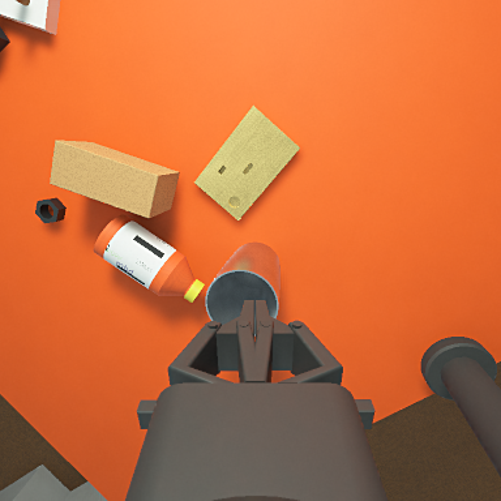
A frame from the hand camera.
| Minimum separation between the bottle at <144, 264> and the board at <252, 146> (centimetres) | 8 |
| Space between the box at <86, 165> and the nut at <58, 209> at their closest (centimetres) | 5 |
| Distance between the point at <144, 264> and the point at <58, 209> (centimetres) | 16 |
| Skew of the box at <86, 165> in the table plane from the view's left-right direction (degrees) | 18 |
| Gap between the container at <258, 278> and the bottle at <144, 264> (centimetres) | 3 |
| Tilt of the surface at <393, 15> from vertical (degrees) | 90 |
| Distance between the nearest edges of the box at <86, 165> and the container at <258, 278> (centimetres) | 10 |
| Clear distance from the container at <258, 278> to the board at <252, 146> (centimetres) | 3 |
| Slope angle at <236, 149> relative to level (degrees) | 0 |
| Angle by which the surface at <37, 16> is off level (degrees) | 0 |
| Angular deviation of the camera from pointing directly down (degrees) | 18 |
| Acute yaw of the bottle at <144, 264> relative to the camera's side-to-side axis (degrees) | 34 |
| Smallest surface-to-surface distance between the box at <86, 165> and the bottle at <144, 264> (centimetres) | 2 |
